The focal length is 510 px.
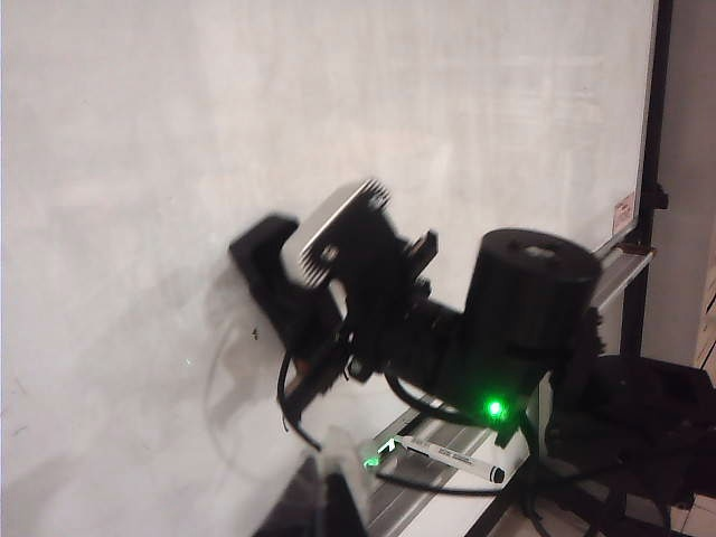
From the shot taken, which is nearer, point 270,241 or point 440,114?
point 270,241

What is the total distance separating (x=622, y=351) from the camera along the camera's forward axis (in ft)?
3.608

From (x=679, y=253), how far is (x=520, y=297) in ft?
3.009

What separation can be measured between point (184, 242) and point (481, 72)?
345 millimetres

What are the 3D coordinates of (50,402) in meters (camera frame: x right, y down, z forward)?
(-0.183, 0.077, 0.295)

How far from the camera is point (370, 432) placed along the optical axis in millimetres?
525

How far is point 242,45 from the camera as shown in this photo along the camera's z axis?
0.326 meters

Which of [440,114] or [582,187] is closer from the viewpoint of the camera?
[440,114]

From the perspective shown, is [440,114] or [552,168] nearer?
[440,114]

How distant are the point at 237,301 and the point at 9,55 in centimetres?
19.5

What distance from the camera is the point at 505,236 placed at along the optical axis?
11.06 inches

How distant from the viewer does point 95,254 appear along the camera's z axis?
295mm

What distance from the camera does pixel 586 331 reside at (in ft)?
0.895

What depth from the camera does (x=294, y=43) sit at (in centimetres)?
35.2

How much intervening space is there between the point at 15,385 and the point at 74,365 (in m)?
0.030

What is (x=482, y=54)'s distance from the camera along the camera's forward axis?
1.653 feet

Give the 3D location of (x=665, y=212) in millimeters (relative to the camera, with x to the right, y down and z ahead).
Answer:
(571, -111, 980)

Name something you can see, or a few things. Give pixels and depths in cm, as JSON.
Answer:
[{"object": "eraser", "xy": [256, 247], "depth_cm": 34.9}, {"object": "whiteboard", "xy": [169, 134], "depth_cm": 30.8}, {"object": "black cap", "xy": [497, 476], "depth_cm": 46.2}, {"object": "tray rail", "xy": [392, 491], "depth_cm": 52.0}]
